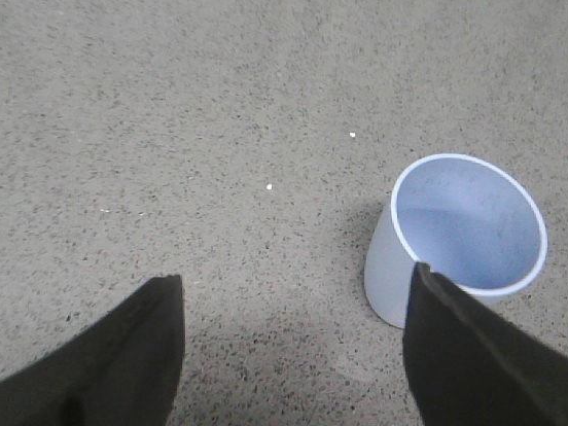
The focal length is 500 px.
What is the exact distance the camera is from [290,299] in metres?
0.33

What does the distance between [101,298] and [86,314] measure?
1.2cm

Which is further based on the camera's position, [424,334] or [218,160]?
[218,160]

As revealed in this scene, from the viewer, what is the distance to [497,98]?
43.9cm

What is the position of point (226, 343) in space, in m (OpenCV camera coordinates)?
(-0.035, 0.079, 0.313)

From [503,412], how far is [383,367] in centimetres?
25.0

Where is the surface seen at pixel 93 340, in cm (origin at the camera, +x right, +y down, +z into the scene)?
(-3.1, 2.1, 8.5)

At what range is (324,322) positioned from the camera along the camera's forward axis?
325 mm

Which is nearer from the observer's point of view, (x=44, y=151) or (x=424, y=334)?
(x=424, y=334)

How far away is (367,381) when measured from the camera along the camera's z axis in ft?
1.02

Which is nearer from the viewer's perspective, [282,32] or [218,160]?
[218,160]

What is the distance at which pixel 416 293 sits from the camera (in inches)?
4.46

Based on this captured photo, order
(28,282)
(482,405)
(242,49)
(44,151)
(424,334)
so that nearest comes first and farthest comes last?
(482,405)
(424,334)
(28,282)
(44,151)
(242,49)

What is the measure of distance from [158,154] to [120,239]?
71 mm

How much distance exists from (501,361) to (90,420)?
2.40 inches

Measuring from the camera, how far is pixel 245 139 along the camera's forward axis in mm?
387

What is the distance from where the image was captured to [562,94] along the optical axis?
449 mm

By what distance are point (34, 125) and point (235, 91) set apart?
0.494 ft

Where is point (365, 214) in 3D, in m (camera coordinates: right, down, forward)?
(0.060, 0.001, 0.367)

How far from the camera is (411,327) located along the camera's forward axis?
0.382 feet

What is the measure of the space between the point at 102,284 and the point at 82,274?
0.047ft

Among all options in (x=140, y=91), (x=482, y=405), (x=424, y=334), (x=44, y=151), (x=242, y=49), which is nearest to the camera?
(x=482, y=405)

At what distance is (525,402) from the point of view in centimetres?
7.2
